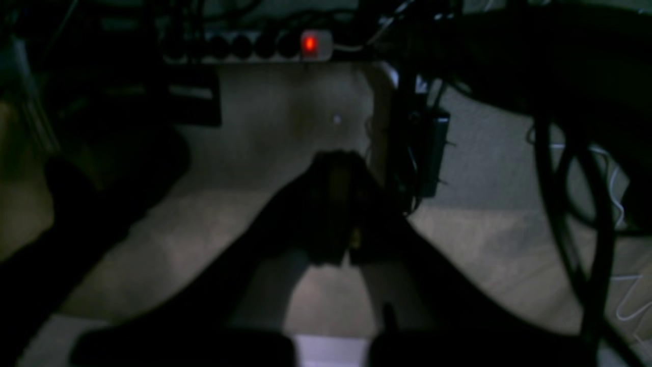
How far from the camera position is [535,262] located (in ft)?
2.637

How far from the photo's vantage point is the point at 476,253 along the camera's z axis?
786 mm

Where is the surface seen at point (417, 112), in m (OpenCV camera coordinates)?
(0.165, -0.141, 0.528)

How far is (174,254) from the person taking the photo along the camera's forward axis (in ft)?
2.827

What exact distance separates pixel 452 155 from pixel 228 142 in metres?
0.542

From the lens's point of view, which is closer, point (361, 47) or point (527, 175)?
point (361, 47)

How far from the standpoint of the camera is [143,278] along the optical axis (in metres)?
0.920

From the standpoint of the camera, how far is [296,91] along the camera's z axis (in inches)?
24.08

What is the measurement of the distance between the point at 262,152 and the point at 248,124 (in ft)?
0.246

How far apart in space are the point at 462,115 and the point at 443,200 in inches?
8.53

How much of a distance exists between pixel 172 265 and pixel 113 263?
0.201 metres

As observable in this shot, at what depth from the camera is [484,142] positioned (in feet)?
2.092

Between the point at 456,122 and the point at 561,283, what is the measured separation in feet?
2.140

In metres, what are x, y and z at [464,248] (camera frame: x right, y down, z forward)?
(0.377, 0.177, 0.781)

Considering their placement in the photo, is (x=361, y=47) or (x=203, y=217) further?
(x=203, y=217)

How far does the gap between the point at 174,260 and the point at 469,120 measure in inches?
36.49

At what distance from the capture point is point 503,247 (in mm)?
779

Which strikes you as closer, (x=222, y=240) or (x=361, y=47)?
(x=361, y=47)

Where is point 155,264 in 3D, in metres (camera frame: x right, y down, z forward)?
(-0.569, 0.251, 0.887)

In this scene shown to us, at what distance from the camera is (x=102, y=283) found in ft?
3.108

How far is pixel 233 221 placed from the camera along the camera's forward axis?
2.603 feet
